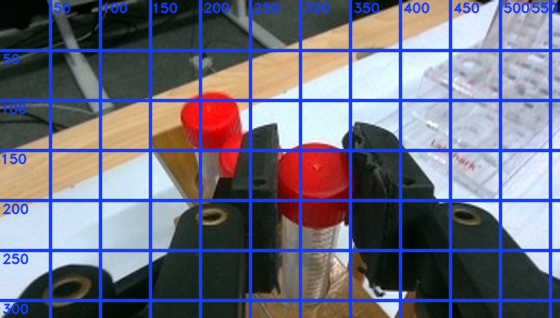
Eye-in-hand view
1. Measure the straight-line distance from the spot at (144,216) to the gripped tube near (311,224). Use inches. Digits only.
8.2
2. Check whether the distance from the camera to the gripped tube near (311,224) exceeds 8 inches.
no
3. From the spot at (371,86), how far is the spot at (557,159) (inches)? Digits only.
6.6
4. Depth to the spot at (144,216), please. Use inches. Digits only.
10.4
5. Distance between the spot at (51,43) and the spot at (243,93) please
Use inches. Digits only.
64.7
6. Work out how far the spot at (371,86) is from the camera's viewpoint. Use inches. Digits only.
14.9
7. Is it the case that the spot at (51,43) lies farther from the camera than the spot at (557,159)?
yes
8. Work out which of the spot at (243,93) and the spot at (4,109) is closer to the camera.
spot at (243,93)
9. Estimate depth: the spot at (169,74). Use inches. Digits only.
59.0
